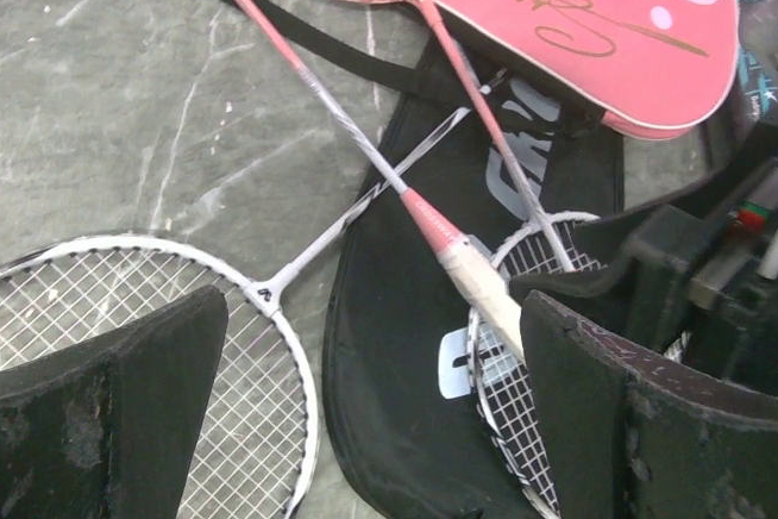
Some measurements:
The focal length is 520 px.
Which of the pink cover at (615, 16) and the black cover at (420, 460) is closer to the fingertips of the robot arm?
A: the black cover B: the pink cover
A
